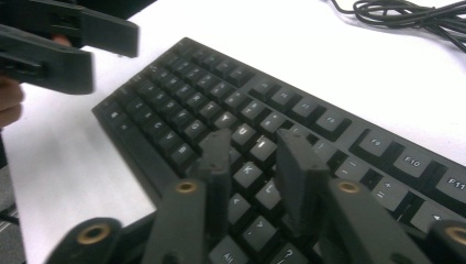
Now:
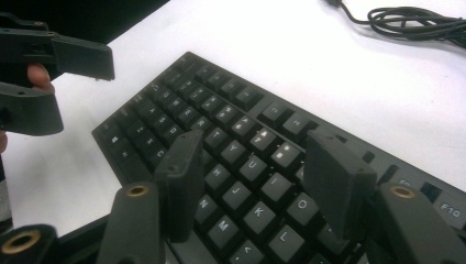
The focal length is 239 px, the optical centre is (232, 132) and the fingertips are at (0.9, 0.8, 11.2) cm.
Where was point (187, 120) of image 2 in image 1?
[183, 96]
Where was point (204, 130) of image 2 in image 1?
[200, 104]
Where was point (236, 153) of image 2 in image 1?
[229, 122]
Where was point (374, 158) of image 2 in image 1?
[350, 124]
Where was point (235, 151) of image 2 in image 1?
[228, 121]
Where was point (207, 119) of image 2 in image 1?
[202, 94]
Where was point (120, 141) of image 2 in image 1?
[119, 116]
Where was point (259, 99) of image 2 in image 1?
[251, 77]
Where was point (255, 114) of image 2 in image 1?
[247, 90]
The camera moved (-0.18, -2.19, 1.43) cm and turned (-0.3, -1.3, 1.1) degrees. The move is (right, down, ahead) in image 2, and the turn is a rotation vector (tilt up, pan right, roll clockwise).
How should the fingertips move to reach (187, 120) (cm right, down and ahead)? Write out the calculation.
In image 1: (183, 96)
Lens distortion: small
Without the rotation = (183, 96) rotated by (0.3, 1.3, -1.1) degrees = (188, 96)
Disparity in y = 96 - 120 = -24 px
Pixels from centre = 96 - 132 = -36 px
Depth = (focal length * move down - pixels from centre * move ahead) / disparity = (239 * (-2.19) - (-36) * 1.43) / (-24) = (-523.41 - (-51.48)) / (-24) = -471.93 / (-24) = 19.7 cm
Right of the camera = (x - centre x) * depth / focal length = (187 - 232) * 19.7 / 239 = -3.7 cm
Down from the camera = (y - centre y) * depth / focal length = (120 - 132) * 19.7 / 239 = -1.0 cm
Offset = (right, down, depth) - fingertips = (-3.7, -1.0, 19.7) - (0.9, 0.8, 11.2) = (-4.6, -1.8, 8.5) cm
Between the fingers? no
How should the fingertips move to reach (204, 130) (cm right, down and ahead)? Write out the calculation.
In image 1: (200, 104)
Lens distortion: small
Without the rotation = (200, 104) rotated by (0.3, 1.3, -1.1) degrees = (205, 103)
Disparity in y = 103 - 130 = -27 px
Pixels from centre = 103 - 132 = -29 px
Depth = (focal length * move down - pixels from centre * move ahead) / disparity = (239 * (-2.19) - (-29) * 1.43) / (-27) = (-523.41 - (-41.47)) / (-27) = -481.94 / (-27) = 17.8 cm
Right of the camera = (x - centre x) * depth / focal length = (204 - 232) * 17.8 / 239 = -2.1 cm
Down from the camera = (y - centre y) * depth / focal length = (130 - 132) * 17.8 / 239 = -0.1 cm
Offset = (right, down, depth) - fingertips = (-2.1, -0.1, 17.8) - (0.9, 0.8, 11.2) = (-3.0, -0.9, 6.6) cm
Between the fingers? no
